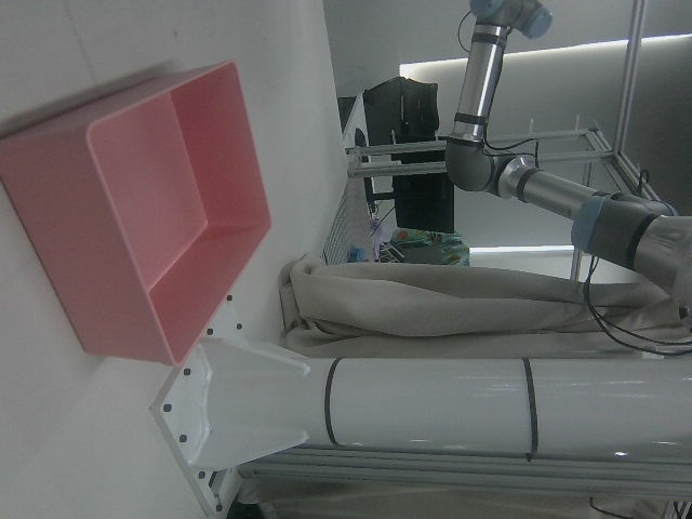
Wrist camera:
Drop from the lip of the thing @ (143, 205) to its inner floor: 9.7 centimeters
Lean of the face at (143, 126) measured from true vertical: 89°
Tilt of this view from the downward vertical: 78°
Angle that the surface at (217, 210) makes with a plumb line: 1°
